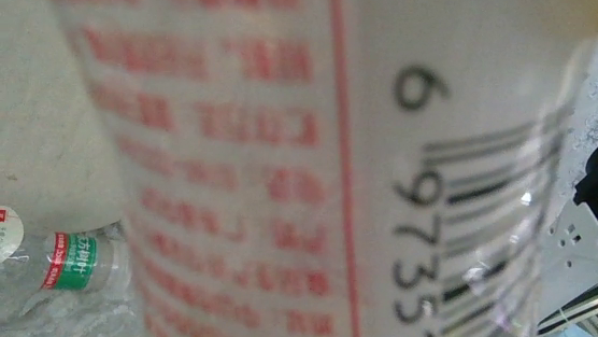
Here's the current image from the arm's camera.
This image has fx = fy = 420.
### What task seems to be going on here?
A packaged item seems to be held or approached up close, perhaps to pick it up or sort it.

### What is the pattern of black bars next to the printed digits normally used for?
Scanning to identify a product

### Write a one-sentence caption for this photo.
A blurry close-up of packaging with red print and a barcode, with a clear plastic bottle lying in the background.

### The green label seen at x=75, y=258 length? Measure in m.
0.039m

